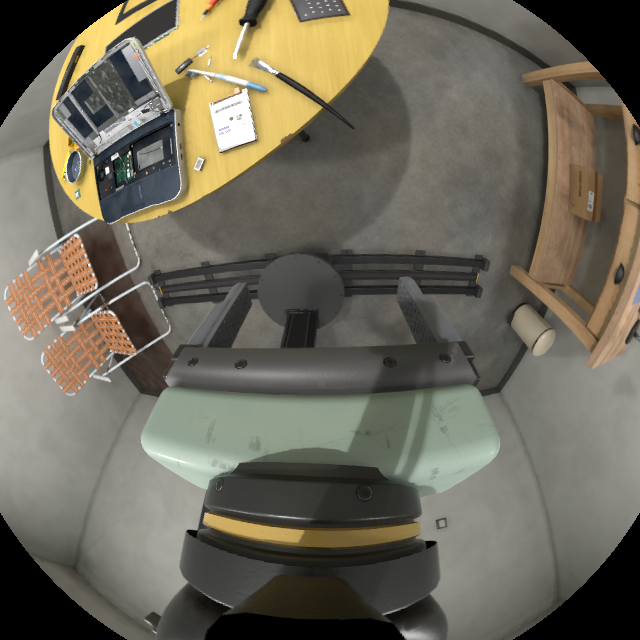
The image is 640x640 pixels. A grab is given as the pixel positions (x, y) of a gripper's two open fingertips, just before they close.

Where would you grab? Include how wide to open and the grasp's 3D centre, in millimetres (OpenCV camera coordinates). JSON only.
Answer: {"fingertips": [[197, 179], [203, 148]], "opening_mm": 61, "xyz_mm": [-218, -284, 301]}

